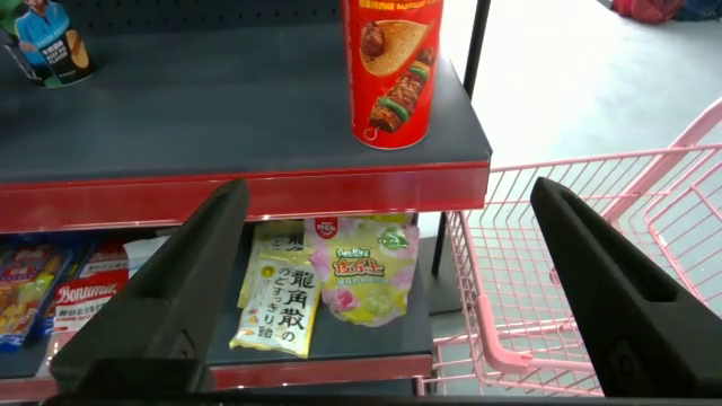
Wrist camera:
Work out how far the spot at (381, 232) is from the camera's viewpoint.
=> ~547 millimeters
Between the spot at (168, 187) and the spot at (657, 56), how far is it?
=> ~3032 millimeters
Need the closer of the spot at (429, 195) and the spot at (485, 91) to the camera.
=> The spot at (429, 195)
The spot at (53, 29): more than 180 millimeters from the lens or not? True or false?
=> True
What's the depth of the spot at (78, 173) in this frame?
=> ~283 millimeters
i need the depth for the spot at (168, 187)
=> ~284 millimeters
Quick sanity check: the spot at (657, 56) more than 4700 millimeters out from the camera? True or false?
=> False
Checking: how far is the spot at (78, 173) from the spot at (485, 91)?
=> ~2145 millimeters
